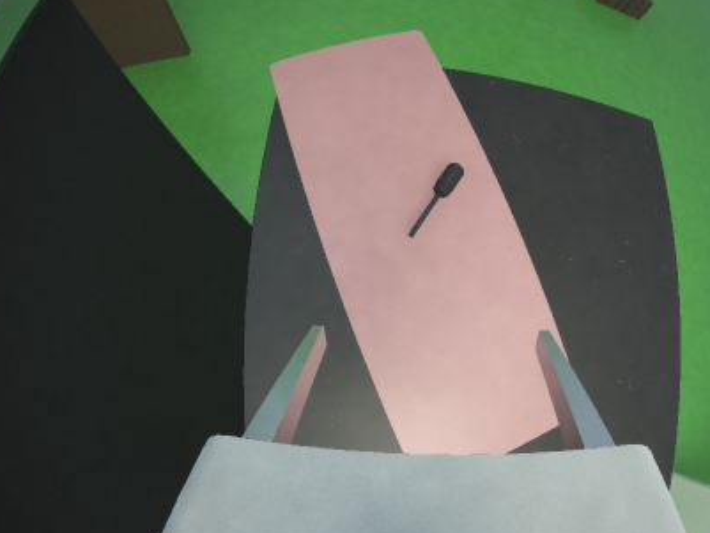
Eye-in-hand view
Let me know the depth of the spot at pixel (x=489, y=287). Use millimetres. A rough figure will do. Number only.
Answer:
423
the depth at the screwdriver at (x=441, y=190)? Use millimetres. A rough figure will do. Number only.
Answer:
426
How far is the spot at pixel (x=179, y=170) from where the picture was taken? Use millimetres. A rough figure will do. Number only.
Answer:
777
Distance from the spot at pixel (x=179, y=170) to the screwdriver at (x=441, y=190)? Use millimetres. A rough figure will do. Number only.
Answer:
625
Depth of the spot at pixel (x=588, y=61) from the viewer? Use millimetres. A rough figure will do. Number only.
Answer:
1613
